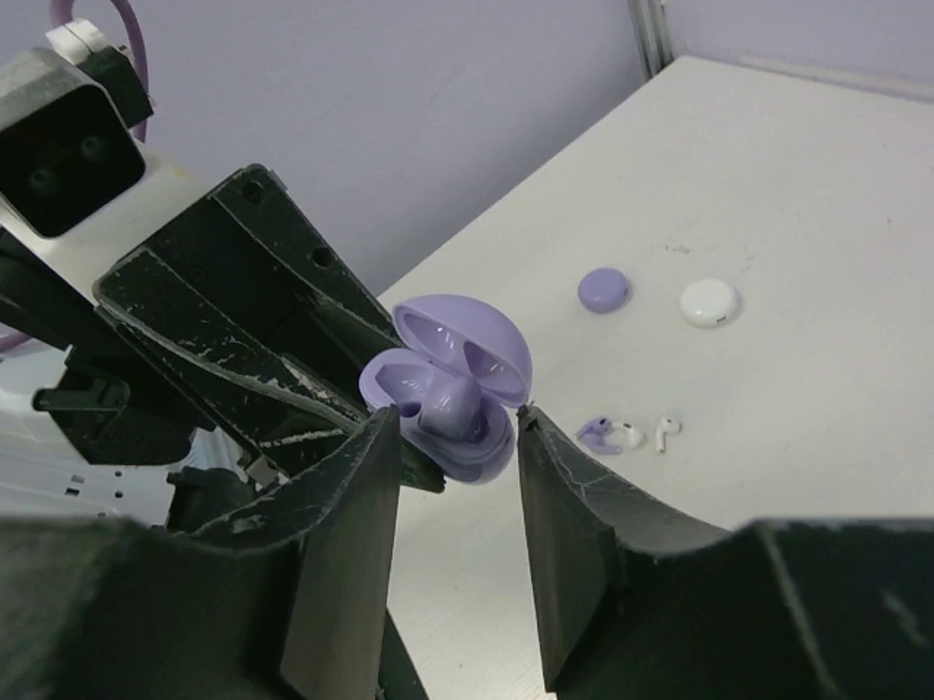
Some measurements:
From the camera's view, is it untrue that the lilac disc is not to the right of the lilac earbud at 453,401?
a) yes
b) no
a
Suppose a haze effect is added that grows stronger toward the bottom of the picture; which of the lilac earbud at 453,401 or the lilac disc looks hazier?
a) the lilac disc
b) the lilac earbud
b
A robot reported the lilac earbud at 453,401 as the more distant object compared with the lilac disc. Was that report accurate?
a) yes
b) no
b
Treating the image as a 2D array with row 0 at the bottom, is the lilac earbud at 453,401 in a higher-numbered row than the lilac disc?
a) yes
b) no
b
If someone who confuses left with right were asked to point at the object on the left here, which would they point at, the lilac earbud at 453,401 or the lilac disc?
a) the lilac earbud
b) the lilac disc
b
